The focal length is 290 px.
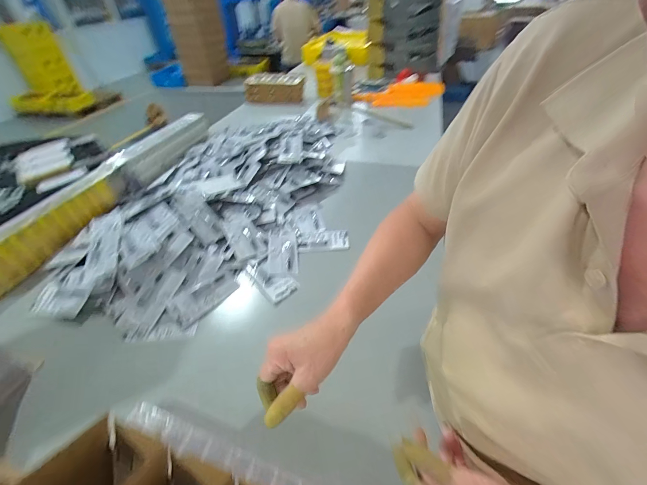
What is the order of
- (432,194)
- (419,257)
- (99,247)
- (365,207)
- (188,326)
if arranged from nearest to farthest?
1. (432,194)
2. (419,257)
3. (188,326)
4. (99,247)
5. (365,207)

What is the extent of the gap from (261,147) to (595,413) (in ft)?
3.303

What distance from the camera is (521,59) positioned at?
0.212 m

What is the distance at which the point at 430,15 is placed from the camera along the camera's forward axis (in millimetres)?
1798

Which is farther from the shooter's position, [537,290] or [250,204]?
[250,204]

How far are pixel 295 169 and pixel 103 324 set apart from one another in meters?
0.666

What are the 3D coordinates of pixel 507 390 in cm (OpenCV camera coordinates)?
(17.2, 13.8, 27.2)

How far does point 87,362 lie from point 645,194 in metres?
0.836

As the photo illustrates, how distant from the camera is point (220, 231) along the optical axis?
799mm

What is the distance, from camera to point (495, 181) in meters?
0.235

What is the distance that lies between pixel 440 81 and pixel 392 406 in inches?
68.79

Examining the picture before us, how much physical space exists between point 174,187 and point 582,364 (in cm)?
103.5

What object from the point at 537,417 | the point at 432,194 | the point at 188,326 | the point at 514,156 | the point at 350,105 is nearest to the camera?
the point at 514,156

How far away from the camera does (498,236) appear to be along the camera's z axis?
0.775ft

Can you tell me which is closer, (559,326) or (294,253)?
(559,326)

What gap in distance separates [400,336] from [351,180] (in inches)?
23.37

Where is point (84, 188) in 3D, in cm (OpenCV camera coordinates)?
(-72.5, -16.4, 88.2)

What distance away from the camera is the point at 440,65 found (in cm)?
183.8

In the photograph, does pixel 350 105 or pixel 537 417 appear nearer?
pixel 537 417

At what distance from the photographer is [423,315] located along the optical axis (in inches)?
23.80

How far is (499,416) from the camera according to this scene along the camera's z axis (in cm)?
28.9

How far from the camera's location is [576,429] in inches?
8.38

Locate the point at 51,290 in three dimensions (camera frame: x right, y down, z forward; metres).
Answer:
(-0.661, 0.116, 0.706)
